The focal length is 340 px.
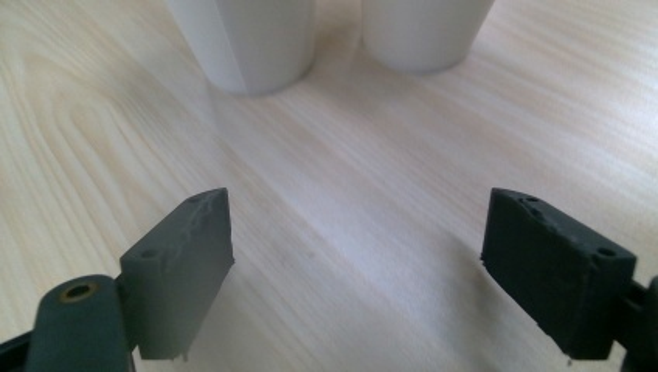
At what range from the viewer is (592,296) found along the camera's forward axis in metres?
0.062

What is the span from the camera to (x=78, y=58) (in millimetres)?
182

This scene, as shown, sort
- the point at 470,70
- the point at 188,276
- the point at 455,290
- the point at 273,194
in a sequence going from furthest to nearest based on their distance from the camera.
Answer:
the point at 470,70, the point at 273,194, the point at 455,290, the point at 188,276

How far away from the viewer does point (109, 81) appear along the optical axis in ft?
0.559

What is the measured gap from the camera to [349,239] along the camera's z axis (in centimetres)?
11.9

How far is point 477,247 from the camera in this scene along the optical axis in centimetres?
11.6

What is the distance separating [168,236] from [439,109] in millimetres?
125

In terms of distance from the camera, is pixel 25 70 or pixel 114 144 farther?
pixel 25 70

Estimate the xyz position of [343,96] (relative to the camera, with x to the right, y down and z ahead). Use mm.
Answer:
(7, -42, 158)

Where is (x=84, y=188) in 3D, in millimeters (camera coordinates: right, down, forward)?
(-98, 1, 135)

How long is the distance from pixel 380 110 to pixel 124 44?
0.148m

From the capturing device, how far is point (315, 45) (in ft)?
0.587

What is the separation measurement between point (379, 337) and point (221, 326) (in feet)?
0.162

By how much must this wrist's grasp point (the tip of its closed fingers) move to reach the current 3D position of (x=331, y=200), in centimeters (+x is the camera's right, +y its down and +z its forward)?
(-0.8, -0.1, 1.6)

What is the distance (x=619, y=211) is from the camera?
0.121m

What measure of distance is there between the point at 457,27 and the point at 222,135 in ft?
0.363

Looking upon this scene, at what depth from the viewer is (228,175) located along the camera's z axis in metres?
0.136

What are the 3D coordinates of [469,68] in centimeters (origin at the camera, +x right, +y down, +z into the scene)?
(6.9, -5.7, 16.5)

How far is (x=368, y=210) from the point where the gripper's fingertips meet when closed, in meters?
0.015

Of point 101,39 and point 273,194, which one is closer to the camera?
point 273,194

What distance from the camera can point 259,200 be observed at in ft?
0.424

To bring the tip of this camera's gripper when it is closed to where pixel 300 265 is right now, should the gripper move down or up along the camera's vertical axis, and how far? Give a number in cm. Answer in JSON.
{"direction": "down", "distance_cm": 2.1}

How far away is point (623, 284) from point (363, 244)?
0.071 meters

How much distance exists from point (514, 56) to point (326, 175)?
0.118 meters

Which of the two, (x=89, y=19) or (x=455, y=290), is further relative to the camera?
(x=89, y=19)

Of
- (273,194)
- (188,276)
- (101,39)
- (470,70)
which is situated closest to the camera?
(188,276)

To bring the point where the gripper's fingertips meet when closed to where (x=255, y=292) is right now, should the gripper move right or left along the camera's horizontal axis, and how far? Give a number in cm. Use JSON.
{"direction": "left", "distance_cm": 3.3}
